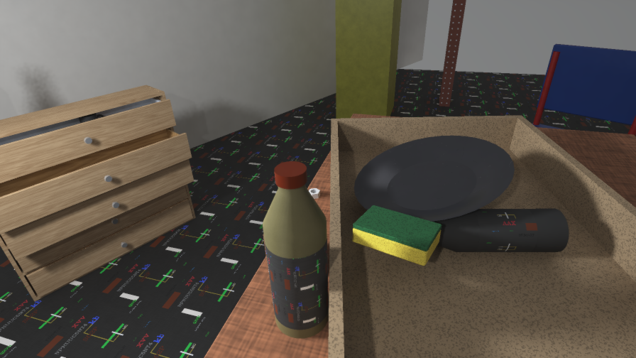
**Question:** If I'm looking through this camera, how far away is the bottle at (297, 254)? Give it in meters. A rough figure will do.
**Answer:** About 0.35m.

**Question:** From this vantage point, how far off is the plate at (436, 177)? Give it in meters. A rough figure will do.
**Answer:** Estimated at 0.59m.

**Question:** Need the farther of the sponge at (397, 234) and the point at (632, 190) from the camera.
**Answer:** I think the point at (632, 190).

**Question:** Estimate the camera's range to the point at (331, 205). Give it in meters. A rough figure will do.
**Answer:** Roughly 0.51m from the viewpoint.

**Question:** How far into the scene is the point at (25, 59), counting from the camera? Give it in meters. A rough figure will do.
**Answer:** That's 1.94m.

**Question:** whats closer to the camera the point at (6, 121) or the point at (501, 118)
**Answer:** The point at (501, 118), by the look of it.

